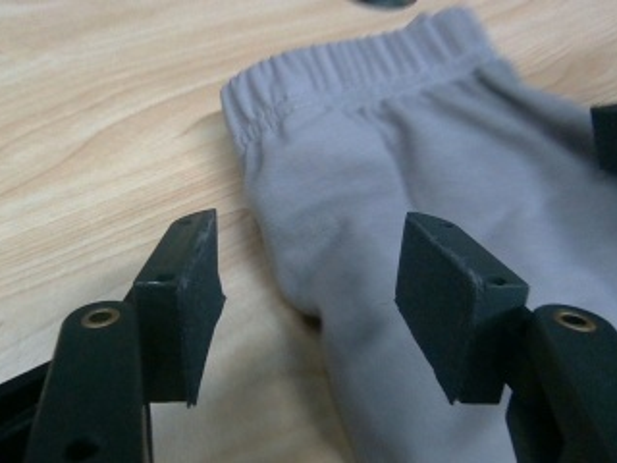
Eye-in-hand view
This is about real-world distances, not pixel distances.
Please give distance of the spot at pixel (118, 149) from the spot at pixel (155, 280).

11.7 centimetres

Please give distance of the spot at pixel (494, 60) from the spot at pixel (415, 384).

16.6 centimetres

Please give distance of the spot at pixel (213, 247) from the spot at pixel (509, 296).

6.1 centimetres

